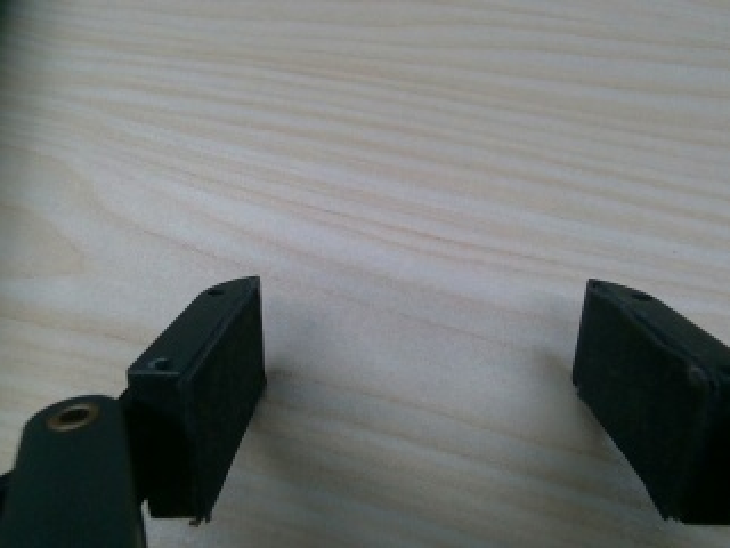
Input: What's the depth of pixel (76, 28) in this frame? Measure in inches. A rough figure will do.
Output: 7
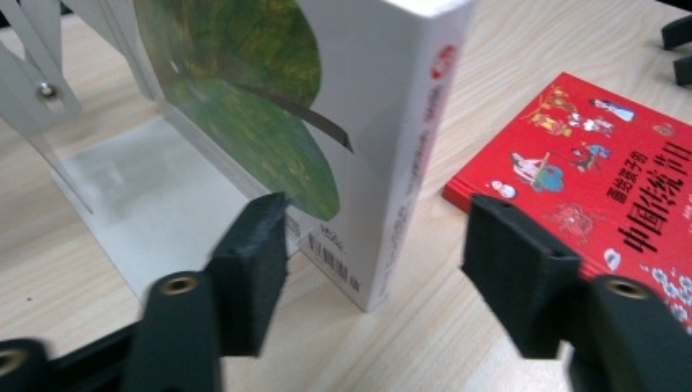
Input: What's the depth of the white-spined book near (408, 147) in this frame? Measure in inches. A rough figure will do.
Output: 3
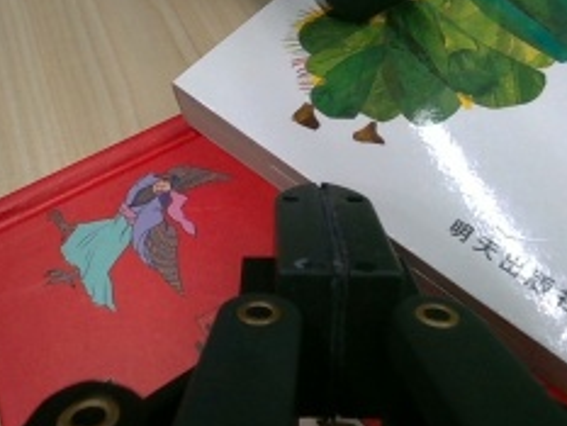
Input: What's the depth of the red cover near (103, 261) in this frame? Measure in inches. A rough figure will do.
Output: 5
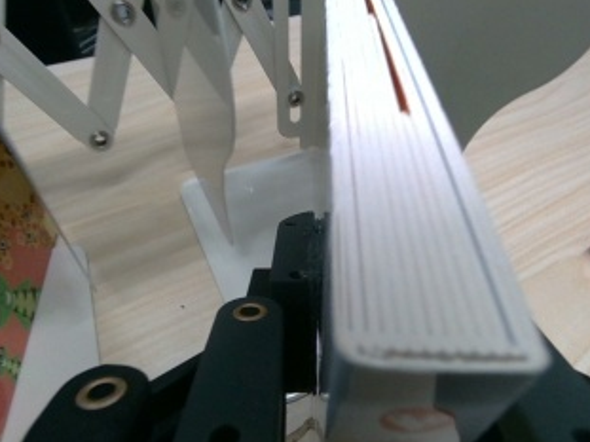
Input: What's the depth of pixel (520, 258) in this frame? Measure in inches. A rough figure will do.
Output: 8
